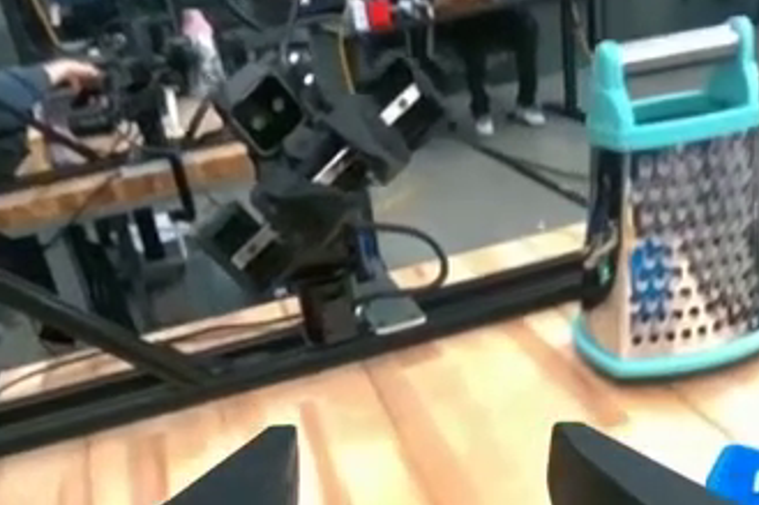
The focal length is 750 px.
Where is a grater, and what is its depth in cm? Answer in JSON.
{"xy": [674, 298], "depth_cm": 58.0}
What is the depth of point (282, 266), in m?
0.518
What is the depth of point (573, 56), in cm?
466.4
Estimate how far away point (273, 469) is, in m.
0.090
